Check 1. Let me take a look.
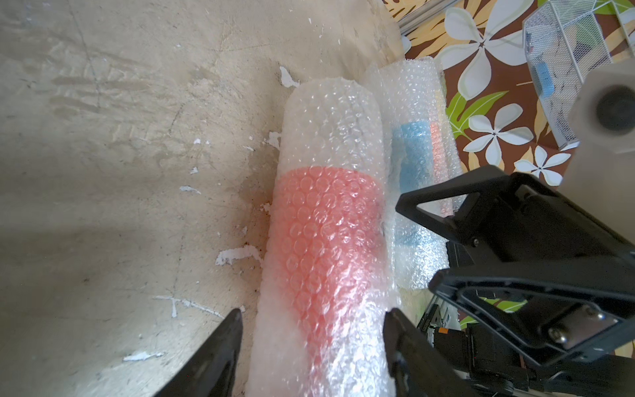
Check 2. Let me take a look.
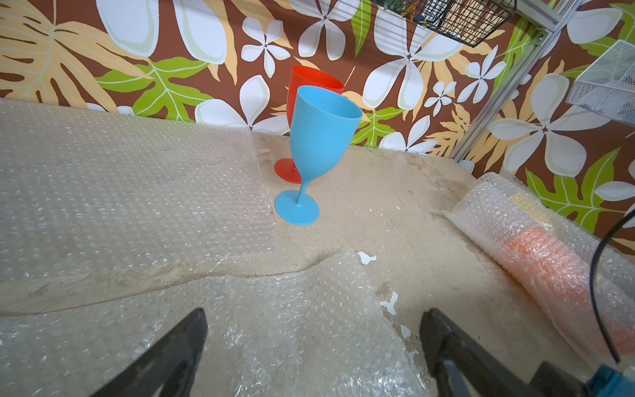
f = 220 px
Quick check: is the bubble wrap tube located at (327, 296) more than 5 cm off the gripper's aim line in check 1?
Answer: No.
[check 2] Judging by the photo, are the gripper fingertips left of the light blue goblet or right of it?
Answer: Left.
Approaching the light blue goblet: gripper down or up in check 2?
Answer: Up.
